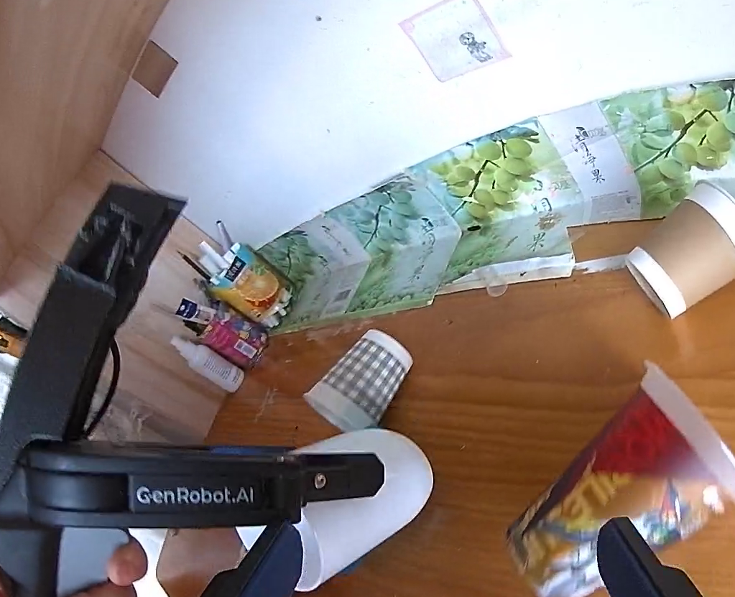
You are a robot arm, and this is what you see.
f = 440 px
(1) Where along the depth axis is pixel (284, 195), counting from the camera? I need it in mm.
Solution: The camera is 583 mm from pixel (284, 195).
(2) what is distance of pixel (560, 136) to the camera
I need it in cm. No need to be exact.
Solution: Roughly 35 cm from the viewpoint.
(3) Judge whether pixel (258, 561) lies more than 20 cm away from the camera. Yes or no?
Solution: no
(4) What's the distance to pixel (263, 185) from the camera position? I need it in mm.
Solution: Its depth is about 581 mm.
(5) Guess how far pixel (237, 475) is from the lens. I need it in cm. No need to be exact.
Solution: It's about 12 cm away.
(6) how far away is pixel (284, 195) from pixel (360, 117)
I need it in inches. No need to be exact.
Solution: About 7 in apart.
